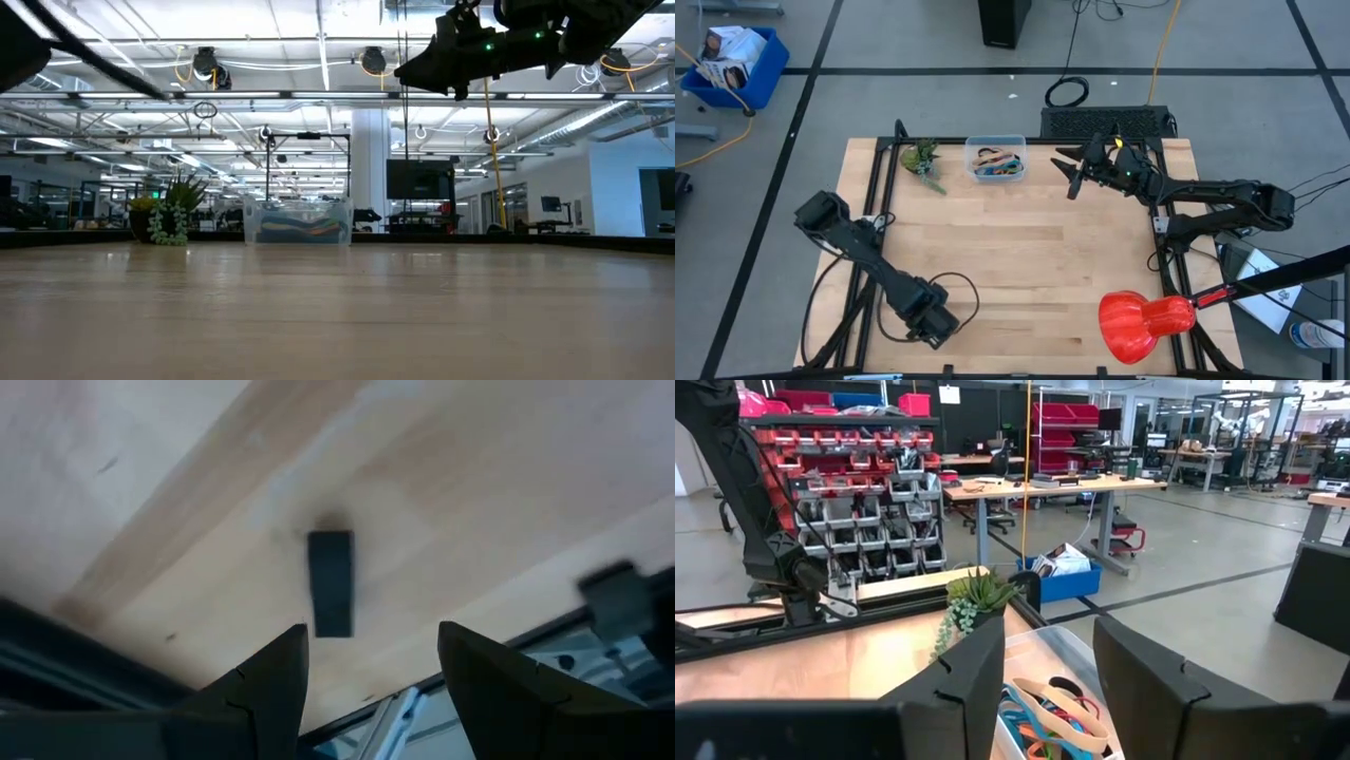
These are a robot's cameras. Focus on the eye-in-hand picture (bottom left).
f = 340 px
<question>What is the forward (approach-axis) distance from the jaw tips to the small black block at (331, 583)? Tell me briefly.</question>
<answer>The approach depth from the fingertips to the small black block at (331, 583) is about 5.3cm.</answer>
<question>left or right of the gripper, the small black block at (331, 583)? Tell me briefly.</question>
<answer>To center on the small black block at (331, 583), the arm must translate left.</answer>
